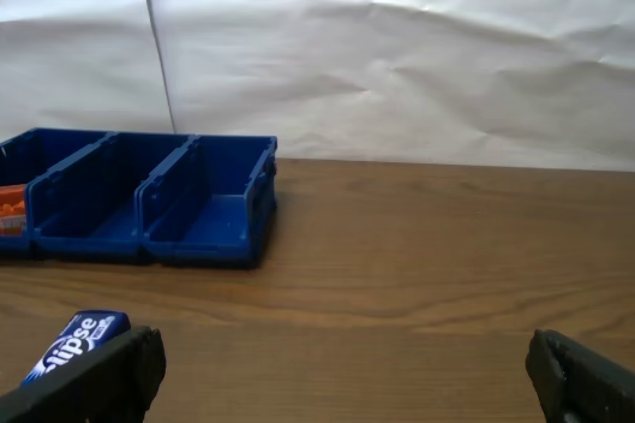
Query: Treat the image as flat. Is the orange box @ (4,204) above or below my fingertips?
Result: above
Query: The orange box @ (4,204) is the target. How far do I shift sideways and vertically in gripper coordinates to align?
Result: left 0.335 m, down 0.098 m
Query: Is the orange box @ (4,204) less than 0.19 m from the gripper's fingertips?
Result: no
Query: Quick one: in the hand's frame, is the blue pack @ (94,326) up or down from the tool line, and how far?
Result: down 0.132 m
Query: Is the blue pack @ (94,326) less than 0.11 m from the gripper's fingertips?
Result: no
